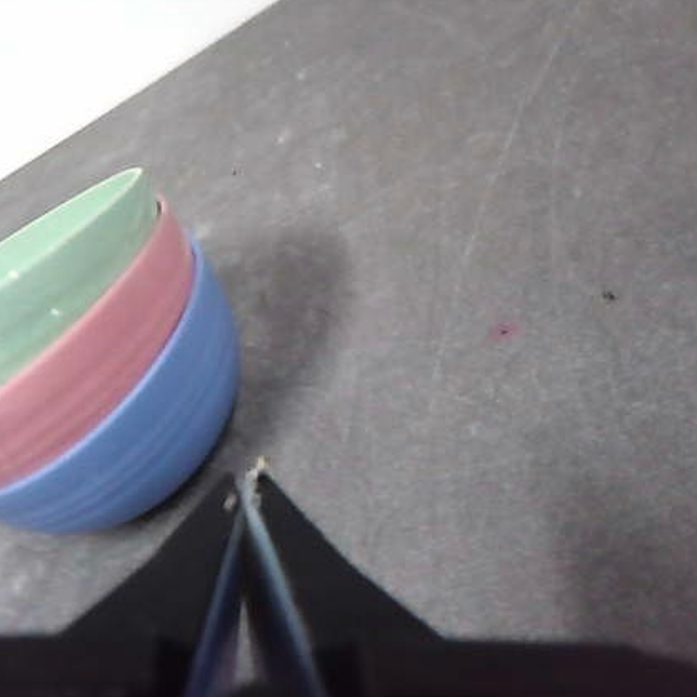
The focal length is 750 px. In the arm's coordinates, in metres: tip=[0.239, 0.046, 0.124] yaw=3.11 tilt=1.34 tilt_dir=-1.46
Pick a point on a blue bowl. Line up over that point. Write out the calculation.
Blue bowl: at (124, 451)
Spot straight below the gripper: below the picture
Offset right in the picture ~ -0.079 m
Offset up in the picture ~ 0.098 m
Picture right, in the arm's axes = (cos(yaw), sin(yaw)) = (cos(3.11), sin(3.11)) = (-1.000, 0.032)
Picture up, in the arm's axes = (-sin(yaw), cos(yaw)) = (-0.032, -1.000)
Move = offset right * picture right + offset up * picture up = -0.079 * (-1.000, 0.032) + 0.098 * (-0.032, -1.000) = (0.076, -0.101) m
Goal = tip + move = (0.239, 0.046) + (0.076, -0.101) = (0.315, -0.055) m
Distance to move = sqrt(0.076**2 + (-0.101)**2) = 0.126 m
Lined up already (within 0.02 m)? 0.126 >= 0.02, so no
